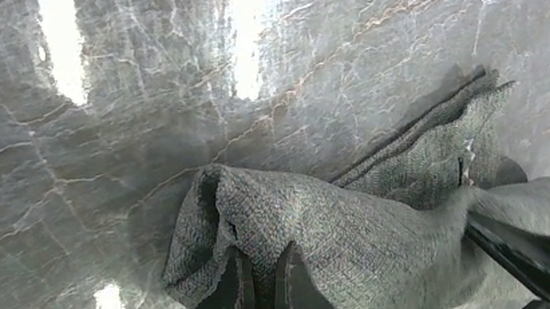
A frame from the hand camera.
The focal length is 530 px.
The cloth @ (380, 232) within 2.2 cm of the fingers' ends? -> no
